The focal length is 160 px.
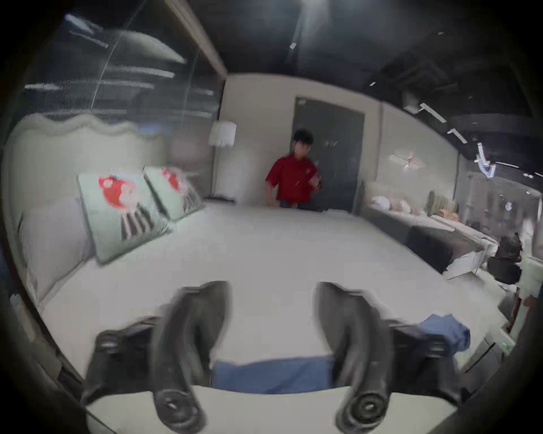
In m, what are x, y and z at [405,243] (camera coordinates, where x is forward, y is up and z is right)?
(1.573, -0.330, 1.708)

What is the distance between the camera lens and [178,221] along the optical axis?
2.846ft

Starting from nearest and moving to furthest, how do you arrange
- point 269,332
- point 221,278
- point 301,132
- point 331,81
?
point 269,332, point 221,278, point 301,132, point 331,81

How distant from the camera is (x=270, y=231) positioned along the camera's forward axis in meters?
0.90

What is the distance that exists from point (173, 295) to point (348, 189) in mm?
3236

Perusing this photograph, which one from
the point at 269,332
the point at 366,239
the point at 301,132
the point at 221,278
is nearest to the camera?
the point at 269,332

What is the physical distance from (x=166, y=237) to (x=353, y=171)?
10.478 ft

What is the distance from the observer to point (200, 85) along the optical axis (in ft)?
5.34

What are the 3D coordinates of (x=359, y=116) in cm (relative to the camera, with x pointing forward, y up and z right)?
(250.1, 201.6, 176.0)

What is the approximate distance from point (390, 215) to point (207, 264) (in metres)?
2.56

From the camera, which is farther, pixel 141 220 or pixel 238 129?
pixel 238 129

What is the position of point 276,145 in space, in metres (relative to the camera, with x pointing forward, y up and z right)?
(2.720, 1.308, 0.084)

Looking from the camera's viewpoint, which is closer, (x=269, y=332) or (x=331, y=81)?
(x=269, y=332)

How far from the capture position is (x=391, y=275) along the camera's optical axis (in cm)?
53.6

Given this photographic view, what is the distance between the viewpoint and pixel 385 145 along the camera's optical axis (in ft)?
8.59

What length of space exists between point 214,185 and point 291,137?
66.37 inches

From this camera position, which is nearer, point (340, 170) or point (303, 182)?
point (303, 182)

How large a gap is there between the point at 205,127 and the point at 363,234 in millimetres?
2538

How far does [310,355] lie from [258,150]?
2928 mm

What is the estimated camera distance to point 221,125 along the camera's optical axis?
75.19 inches

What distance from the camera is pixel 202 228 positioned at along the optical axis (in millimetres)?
815

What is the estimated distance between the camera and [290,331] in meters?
0.31

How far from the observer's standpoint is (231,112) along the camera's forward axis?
2.55 meters
